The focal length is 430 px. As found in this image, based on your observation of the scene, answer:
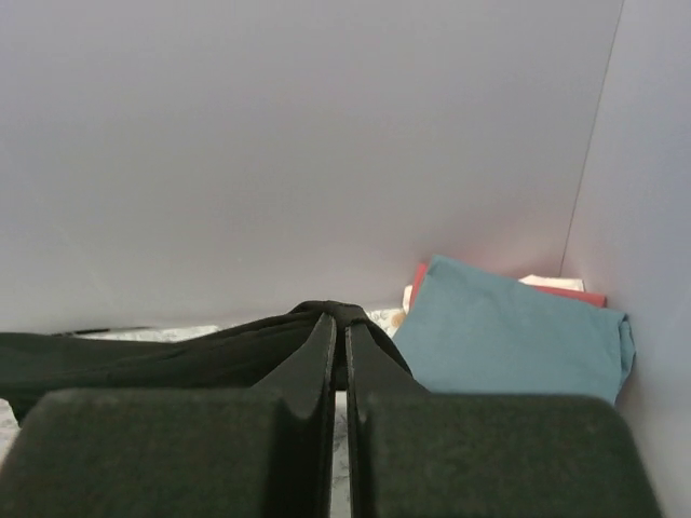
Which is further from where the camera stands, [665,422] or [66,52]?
[66,52]

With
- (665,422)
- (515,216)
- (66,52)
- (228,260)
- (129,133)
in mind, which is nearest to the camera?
(665,422)

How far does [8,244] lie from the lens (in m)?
0.709

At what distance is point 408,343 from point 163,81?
46.6cm

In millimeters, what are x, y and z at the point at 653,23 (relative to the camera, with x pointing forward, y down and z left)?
(418, -239, -306)

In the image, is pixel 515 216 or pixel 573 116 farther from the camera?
pixel 515 216

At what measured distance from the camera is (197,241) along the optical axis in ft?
2.279

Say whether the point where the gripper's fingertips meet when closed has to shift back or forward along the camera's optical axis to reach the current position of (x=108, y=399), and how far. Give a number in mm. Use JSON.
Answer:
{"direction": "back", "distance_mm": 115}

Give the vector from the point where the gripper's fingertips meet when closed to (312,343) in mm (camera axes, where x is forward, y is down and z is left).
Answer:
(-39, 2, 7)

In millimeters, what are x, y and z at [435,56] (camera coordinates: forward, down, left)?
(505, -248, -108)

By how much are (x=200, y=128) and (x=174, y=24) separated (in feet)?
0.418

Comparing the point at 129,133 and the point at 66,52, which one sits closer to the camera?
the point at 66,52

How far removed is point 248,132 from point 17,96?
0.303 meters

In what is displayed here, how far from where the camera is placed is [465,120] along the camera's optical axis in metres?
0.555

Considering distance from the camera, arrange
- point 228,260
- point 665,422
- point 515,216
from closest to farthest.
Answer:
point 665,422
point 515,216
point 228,260

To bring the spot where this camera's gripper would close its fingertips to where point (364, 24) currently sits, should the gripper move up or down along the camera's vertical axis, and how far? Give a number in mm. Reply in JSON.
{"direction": "up", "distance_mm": 295}

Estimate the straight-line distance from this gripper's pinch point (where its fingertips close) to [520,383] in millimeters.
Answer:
440

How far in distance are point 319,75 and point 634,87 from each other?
0.358 meters

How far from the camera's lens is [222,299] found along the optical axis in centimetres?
77.7

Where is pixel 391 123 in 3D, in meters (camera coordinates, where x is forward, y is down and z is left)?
(0.561, -0.186, -0.060)

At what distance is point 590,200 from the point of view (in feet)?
1.923

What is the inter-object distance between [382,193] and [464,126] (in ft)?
0.480

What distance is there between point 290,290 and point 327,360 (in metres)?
0.666

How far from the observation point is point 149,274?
745 millimetres

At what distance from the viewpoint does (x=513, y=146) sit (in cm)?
57.6

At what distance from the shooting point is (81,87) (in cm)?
54.2

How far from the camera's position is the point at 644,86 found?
1.456ft
